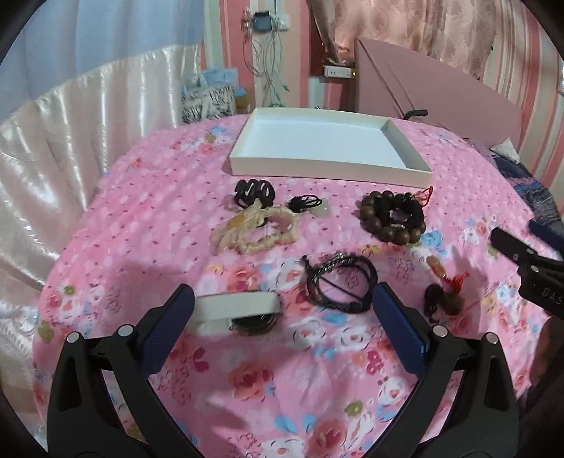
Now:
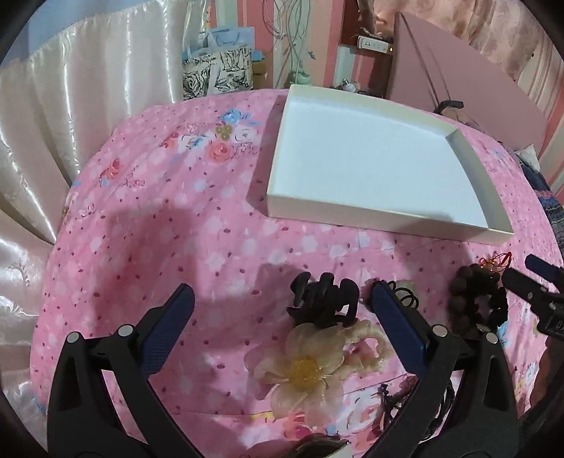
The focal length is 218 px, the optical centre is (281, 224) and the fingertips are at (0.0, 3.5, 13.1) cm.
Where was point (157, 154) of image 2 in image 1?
[168, 153]
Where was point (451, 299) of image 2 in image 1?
[361, 209]
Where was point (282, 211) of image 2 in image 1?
[240, 168]
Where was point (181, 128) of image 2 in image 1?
[182, 139]
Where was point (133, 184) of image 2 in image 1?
[152, 168]
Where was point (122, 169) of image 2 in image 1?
[143, 163]
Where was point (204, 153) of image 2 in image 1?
[198, 149]
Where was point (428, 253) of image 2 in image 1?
[341, 187]
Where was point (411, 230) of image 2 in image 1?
[329, 176]
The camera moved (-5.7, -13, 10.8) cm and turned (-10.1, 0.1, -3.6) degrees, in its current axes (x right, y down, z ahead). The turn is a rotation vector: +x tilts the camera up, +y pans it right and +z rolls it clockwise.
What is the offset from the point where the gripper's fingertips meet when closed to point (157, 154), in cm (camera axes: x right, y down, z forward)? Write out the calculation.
In image 1: (168, 153)
Lens distortion: too large to triangulate
Estimated depth ≈ 23.3 cm
Right of the camera ≈ -15.7 cm
Down from the camera ≈ -8.9 cm
Offset = (right, down, depth) - fingertips = (-15.7, -8.9, 23.3) - (0.0, 3.5, 13.1) = (-15.7, -12.4, 10.2) cm
Between the fingers? no
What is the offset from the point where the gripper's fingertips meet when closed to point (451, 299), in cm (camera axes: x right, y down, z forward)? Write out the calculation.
In image 1: (361, 209)
Lens distortion: too large to triangulate
Estimated depth ≈ 15.2 cm
Right of the camera ≈ 16.2 cm
Down from the camera ≈ 7.1 cm
Offset = (right, down, depth) - fingertips = (16.2, 7.1, 15.2) - (0.0, 3.5, 13.1) = (16.2, 3.6, 2.1) cm
Between the fingers? no
